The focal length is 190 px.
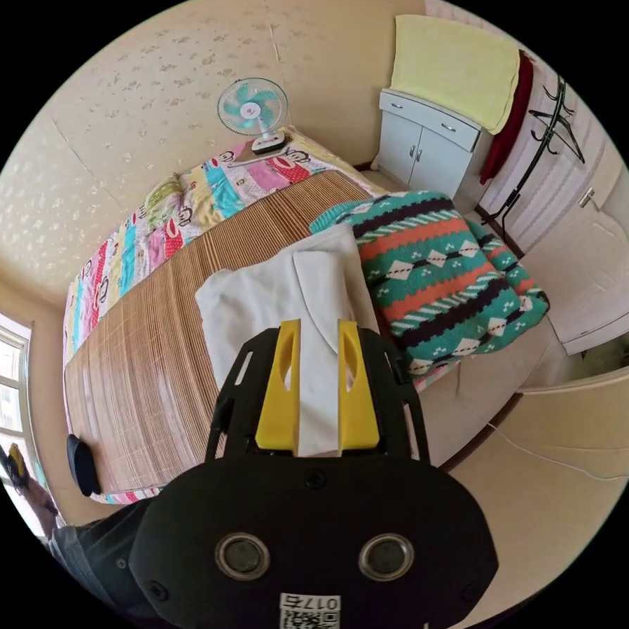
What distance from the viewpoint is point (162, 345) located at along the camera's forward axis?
0.477 metres

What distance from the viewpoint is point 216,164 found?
2.769 ft

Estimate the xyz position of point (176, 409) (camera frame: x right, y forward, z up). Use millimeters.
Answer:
(-371, 407, -247)

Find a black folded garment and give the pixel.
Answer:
(83, 464)

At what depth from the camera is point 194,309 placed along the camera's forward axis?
1.640 feet

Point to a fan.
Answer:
(252, 111)

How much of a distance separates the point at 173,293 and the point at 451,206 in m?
0.754

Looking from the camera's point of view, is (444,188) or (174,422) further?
(444,188)

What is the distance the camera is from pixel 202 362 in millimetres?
441

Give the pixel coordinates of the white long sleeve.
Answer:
(280, 300)

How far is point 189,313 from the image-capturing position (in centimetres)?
50.0

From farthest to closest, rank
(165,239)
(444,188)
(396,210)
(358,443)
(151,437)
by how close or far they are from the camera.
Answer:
(444,188), (165,239), (151,437), (396,210), (358,443)

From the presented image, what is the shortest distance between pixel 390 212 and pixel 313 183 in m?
0.498

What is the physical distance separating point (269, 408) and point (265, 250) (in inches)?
21.08

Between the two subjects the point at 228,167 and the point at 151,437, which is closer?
the point at 151,437

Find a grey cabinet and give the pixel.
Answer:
(427, 146)

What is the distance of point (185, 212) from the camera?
70.9 cm

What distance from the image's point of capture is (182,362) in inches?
17.70

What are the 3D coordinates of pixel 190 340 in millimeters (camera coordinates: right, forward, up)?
(-339, 469, -67)

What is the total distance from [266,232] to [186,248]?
32.3cm

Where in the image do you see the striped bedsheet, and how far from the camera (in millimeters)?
[189, 202], 739 millimeters

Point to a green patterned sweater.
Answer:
(441, 265)

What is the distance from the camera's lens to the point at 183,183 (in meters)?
0.827
